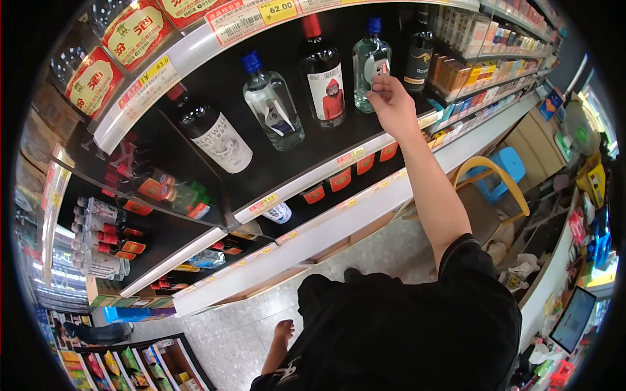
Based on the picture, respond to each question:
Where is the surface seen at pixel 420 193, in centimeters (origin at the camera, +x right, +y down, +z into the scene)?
(18.4, -2.1, 33.7)

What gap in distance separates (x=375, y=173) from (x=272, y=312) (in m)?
1.255

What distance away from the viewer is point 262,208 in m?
0.403

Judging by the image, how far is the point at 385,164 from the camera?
750 millimetres

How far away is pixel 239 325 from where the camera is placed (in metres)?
1.337

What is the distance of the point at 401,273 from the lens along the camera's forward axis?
1.301m

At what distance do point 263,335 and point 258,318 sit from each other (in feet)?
0.531

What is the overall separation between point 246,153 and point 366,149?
9.74 inches

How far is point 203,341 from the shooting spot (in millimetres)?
1286

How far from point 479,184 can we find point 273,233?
1.519m

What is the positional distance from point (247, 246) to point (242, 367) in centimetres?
137.4

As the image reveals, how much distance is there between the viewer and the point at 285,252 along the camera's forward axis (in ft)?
2.218

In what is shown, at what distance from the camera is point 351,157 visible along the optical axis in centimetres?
40.3

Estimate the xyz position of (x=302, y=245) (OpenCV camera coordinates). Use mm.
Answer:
(-62, 142, 684)

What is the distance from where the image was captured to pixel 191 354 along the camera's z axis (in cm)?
119.4

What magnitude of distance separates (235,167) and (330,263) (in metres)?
1.199

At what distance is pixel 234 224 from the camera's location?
0.512m

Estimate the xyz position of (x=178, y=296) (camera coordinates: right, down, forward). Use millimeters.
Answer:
(-616, 402, 635)
